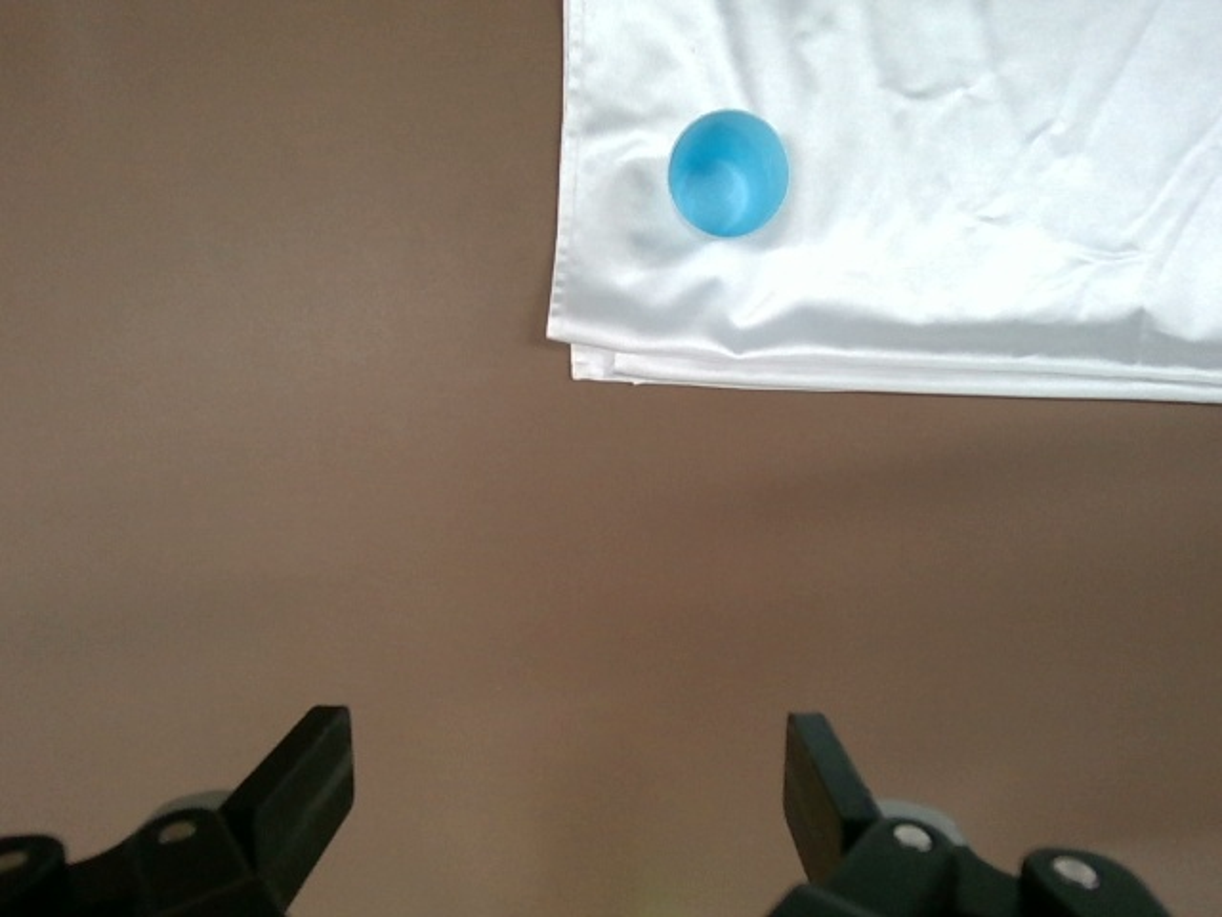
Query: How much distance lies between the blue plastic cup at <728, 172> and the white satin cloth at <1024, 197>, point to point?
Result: Approximately 8.8 inches
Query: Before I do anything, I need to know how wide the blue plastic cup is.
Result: Approximately 3.0 inches
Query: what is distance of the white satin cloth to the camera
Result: Approximately 20.9 inches
